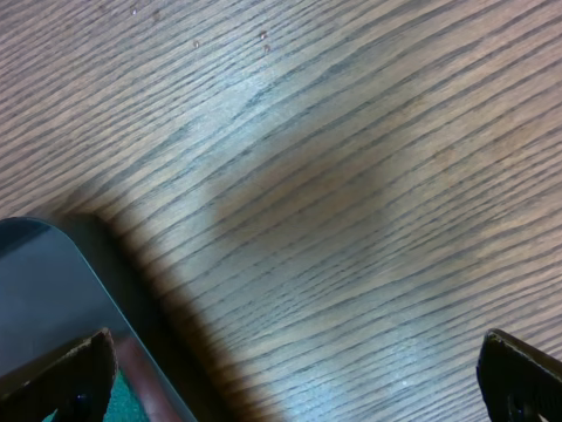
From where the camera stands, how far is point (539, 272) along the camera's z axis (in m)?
0.202

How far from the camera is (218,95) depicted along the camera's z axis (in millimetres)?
188

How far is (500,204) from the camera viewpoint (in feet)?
0.640

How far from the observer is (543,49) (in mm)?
179

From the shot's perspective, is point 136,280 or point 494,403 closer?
point 494,403

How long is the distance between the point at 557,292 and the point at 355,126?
14.7 cm

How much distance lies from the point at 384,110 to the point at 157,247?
13.8 centimetres

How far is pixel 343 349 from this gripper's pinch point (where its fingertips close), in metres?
0.131

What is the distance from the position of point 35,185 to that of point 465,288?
0.772ft

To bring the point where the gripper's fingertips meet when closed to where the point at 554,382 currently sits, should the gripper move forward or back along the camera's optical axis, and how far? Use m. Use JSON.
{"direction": "back", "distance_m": 0.030}

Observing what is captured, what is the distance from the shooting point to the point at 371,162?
0.193 metres

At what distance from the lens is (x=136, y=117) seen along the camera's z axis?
19.2 centimetres

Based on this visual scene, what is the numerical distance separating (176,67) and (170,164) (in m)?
0.048

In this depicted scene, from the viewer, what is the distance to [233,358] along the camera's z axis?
0.712 ft

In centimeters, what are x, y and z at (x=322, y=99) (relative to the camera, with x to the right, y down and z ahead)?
(2.1, -5.5, 18.7)

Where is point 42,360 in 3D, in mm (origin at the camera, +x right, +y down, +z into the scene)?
(-47, 30, 77)

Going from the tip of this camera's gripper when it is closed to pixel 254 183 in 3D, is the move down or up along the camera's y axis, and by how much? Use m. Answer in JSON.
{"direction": "up", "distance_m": 0.049}

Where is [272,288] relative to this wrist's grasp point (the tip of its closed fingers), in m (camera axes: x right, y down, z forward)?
(-0.008, 0.008, 0.113)

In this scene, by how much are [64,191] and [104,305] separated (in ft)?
0.210

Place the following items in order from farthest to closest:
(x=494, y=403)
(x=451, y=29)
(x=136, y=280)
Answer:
(x=136, y=280) > (x=451, y=29) > (x=494, y=403)

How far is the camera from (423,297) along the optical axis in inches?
8.13

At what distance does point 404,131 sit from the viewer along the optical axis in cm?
18.9

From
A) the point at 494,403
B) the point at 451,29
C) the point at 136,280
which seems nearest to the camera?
the point at 494,403

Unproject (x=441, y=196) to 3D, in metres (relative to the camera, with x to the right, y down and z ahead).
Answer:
(0.084, -0.008, 0.195)

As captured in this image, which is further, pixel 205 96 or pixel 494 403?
pixel 205 96
